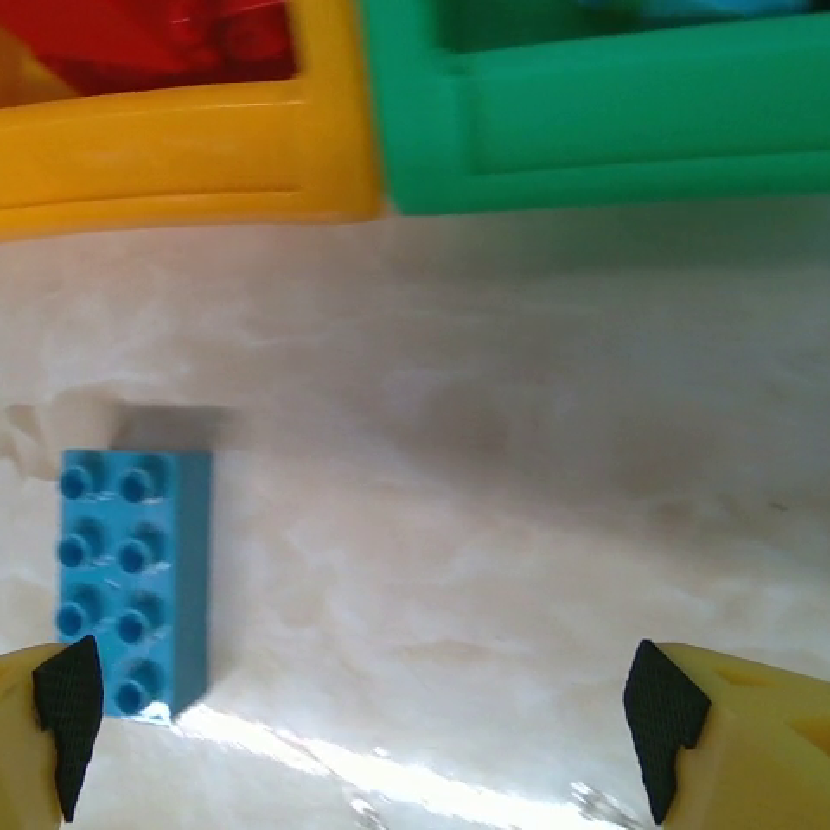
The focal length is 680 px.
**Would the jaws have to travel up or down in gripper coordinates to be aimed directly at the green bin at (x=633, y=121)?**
up

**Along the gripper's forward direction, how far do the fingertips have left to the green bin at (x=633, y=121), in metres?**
0.056 m

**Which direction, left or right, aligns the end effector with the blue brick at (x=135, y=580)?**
left

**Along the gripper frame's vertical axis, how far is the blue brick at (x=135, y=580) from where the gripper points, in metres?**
0.030 m down

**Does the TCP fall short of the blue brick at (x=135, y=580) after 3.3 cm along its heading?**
yep

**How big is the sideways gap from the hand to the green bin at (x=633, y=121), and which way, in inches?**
1.8 in to the right

